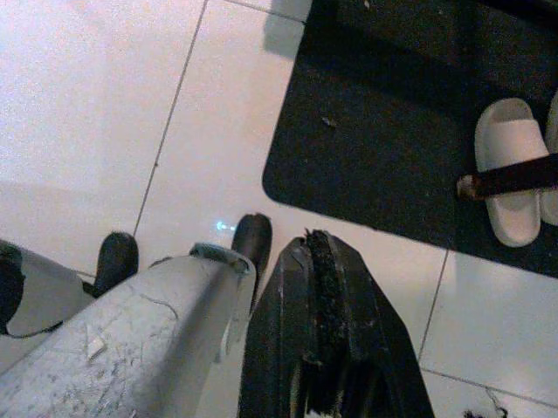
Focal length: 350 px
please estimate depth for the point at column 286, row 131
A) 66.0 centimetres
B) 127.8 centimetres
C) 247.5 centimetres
A

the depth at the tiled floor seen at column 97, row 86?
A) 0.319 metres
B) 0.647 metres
B

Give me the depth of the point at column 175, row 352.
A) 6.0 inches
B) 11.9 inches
A

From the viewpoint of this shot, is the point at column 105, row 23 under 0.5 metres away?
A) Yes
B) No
B

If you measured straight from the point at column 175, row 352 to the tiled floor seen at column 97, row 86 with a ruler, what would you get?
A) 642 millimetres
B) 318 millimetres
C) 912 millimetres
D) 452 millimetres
A

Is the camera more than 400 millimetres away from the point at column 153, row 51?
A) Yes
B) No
A

